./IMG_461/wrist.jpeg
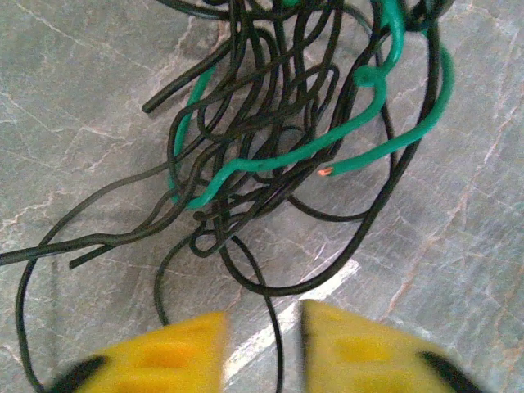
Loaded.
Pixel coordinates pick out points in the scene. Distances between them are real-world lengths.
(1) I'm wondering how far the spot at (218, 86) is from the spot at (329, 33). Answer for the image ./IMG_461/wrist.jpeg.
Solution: Approximately 4.3cm.
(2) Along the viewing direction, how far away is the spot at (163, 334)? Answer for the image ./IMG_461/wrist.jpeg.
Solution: Approximately 7.1cm.
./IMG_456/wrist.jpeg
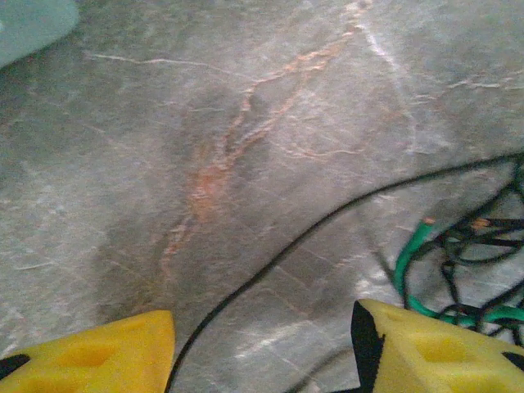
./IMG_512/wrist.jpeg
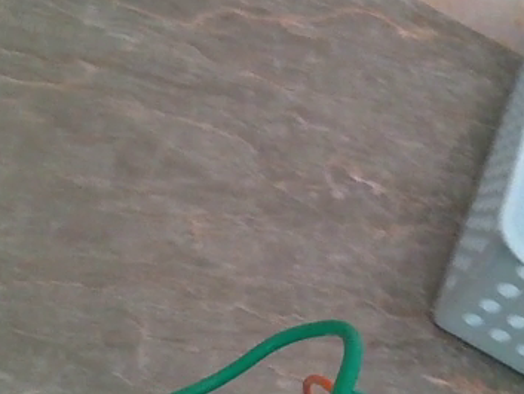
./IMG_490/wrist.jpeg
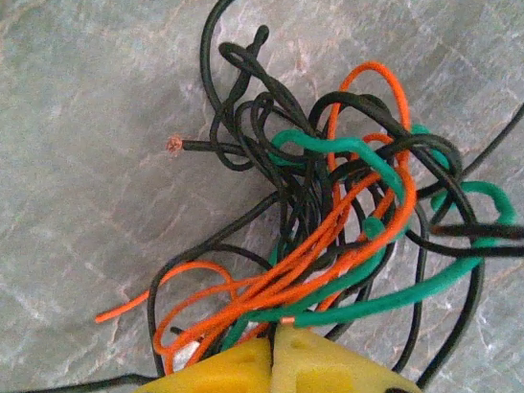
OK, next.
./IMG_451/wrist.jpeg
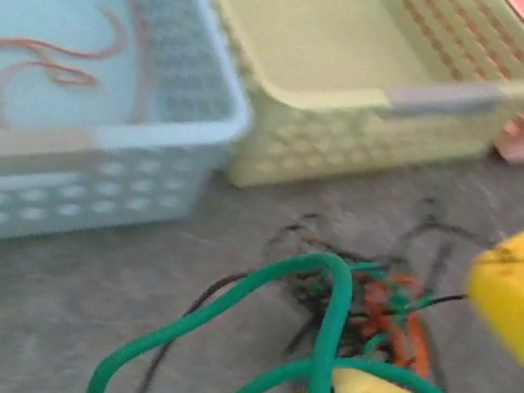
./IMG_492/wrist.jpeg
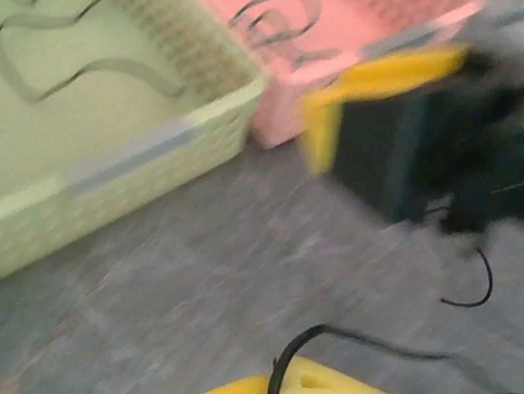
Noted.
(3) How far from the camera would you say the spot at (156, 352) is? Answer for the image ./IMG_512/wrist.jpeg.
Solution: Approximately 24.8cm.
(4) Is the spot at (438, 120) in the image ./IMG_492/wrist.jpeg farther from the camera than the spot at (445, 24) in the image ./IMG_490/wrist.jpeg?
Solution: Yes.
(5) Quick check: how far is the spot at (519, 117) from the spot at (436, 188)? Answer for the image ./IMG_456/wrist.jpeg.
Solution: Approximately 3.3cm.
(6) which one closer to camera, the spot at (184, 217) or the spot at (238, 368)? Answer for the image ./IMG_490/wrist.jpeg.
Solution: The spot at (238, 368).
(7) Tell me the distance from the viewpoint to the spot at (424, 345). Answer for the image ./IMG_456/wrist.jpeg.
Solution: Approximately 6.8cm.
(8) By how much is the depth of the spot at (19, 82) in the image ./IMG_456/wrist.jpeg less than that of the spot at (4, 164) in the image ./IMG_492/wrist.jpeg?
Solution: 27.8cm.
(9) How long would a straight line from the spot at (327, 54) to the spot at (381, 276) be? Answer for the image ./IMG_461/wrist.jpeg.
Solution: Approximately 8.4cm.
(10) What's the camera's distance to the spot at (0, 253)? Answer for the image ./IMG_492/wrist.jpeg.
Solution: Approximately 28.7cm.
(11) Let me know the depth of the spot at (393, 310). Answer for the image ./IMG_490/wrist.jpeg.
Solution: Approximately 13.7cm.
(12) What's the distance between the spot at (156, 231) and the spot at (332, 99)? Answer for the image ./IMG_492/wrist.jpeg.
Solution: Approximately 18.6cm.
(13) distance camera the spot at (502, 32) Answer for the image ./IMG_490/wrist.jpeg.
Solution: Approximately 12.2cm.
